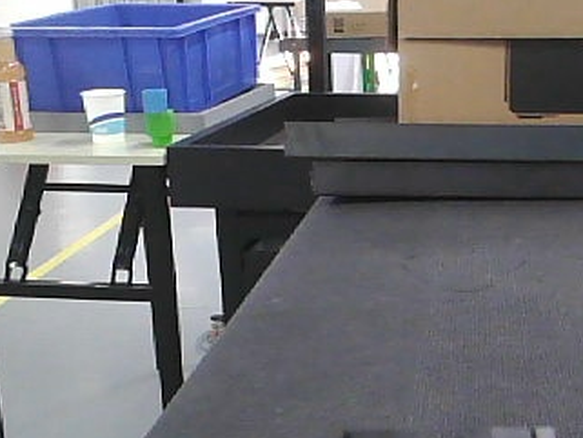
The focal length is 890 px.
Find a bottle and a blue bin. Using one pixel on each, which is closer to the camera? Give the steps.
Bottle: pixel (155, 99), depth ≈ 143.5 cm
Blue bin: pixel (195, 49), depth ≈ 158.8 cm
Comparison: 143.5 < 158.8
Closer to the camera: bottle
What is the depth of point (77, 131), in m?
1.563
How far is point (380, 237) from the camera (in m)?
0.864
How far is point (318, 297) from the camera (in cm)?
70.6
